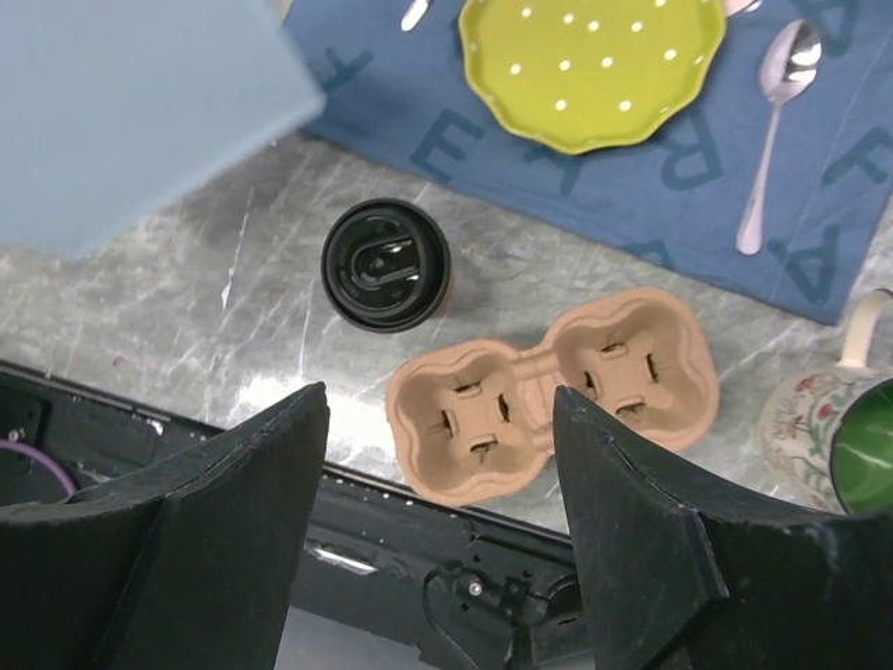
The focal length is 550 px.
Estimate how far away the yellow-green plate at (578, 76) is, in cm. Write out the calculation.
True size ≈ 17.9 cm
Opposite edges: (466, 76), (705, 76)
Size in pixels = 705 - 466 = 239 px
Depth = focal length * true size / size in pixels = 550 * 17.9 / 239 = 41.2 cm
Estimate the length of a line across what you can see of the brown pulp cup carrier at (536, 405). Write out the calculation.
True size ≈ 21.2 cm
Opposite edges: (396, 450), (708, 352)
Size in pixels = sqrt((708 - 396)^2 + (450 - 352)^2) = 327 px
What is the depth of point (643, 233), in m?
0.421
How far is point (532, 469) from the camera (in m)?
0.359
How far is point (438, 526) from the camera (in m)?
0.445
